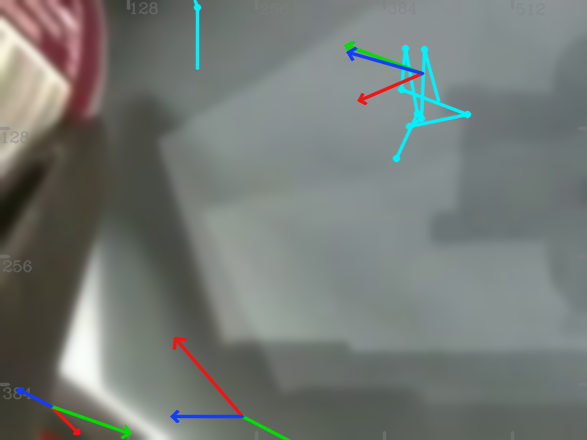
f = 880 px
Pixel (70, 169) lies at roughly 5 inches from the camera.
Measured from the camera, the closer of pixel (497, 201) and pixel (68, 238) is pixel (68, 238).
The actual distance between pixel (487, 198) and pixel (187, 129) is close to 2 inches.
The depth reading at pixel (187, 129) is 6 inches.
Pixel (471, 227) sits 5 inches from the camera.
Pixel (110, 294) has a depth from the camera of 6 inches.
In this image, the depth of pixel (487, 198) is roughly 5 inches.
